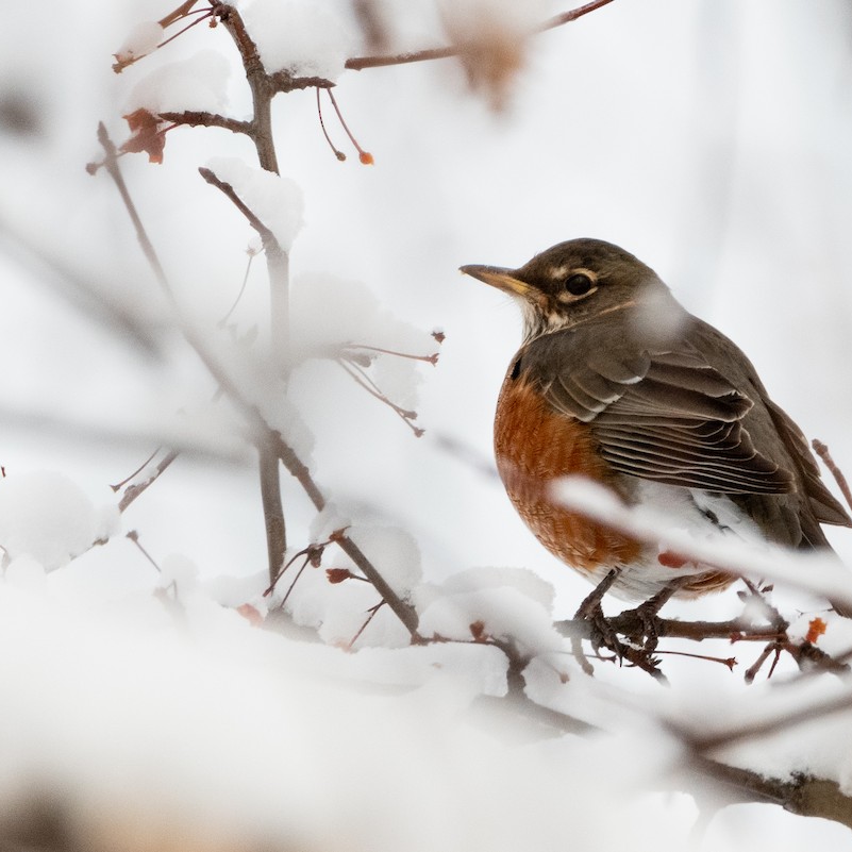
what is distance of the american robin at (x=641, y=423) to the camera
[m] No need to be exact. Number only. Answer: 0.58
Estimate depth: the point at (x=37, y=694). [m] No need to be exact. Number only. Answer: 0.28
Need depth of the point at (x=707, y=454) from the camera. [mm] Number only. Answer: 557
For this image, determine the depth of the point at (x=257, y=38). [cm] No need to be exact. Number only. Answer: 44
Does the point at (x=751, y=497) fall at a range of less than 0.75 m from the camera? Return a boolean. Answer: true
